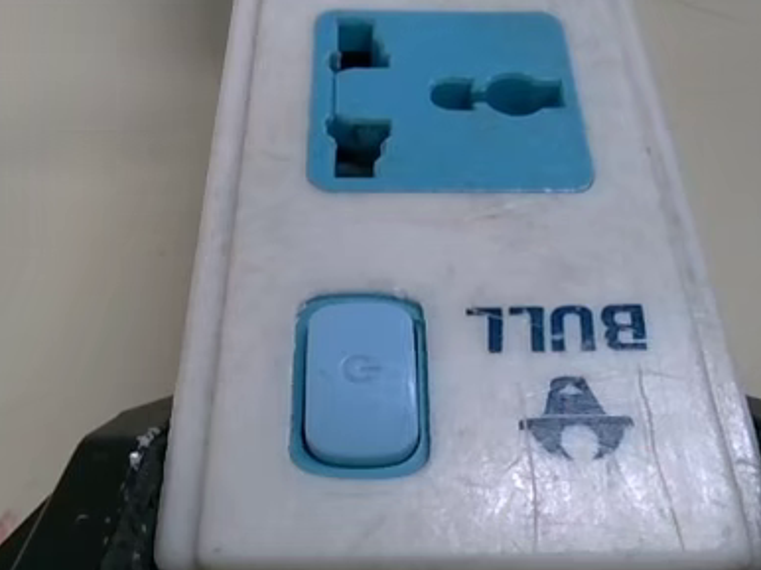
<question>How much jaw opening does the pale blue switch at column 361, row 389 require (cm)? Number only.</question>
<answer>1.1</answer>
